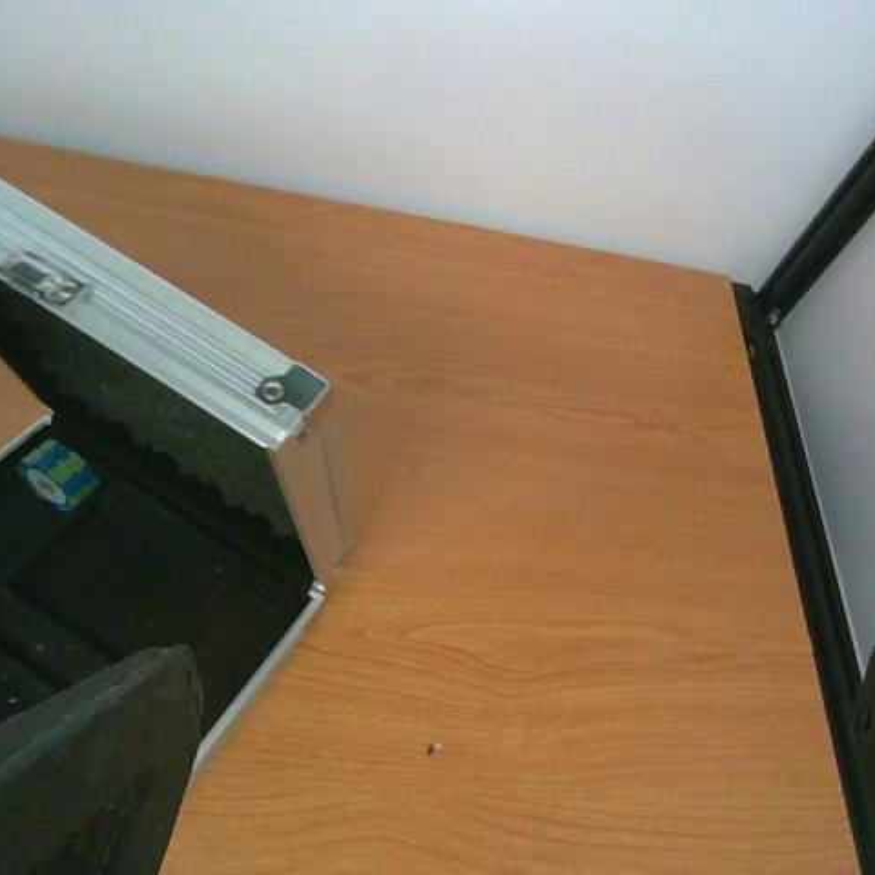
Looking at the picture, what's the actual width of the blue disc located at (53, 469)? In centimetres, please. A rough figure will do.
about 4 cm
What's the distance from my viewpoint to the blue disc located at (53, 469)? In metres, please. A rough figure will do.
about 0.40 m
